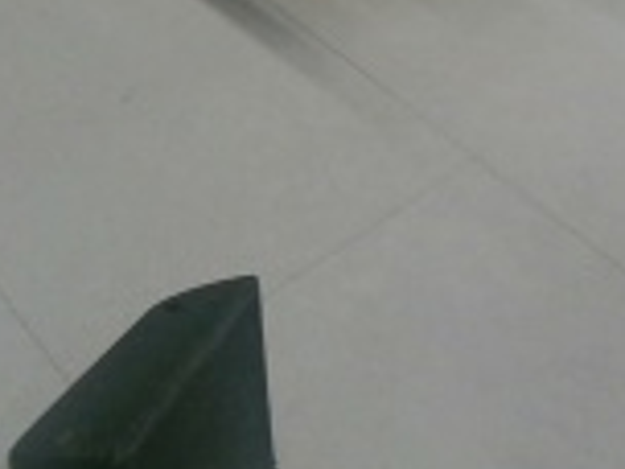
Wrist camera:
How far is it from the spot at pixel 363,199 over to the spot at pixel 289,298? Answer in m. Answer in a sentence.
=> From the spot at pixel 363,199 to the spot at pixel 289,298 it is 0.03 meters.
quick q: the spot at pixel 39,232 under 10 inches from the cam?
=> yes
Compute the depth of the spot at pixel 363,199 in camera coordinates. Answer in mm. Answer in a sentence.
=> The spot at pixel 363,199 appears at a camera distance of 192 millimeters.
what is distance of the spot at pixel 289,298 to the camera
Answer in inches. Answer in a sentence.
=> Measured from the camera, the spot at pixel 289,298 is 7 inches away.
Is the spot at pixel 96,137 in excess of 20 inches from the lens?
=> no
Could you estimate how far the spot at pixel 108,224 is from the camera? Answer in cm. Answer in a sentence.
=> The spot at pixel 108,224 lies at roughly 19 centimeters from the camera.
